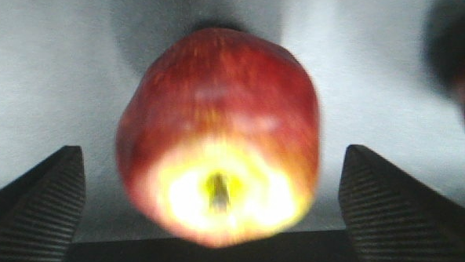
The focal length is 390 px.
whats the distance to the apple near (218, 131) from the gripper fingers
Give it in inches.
0.7 inches.
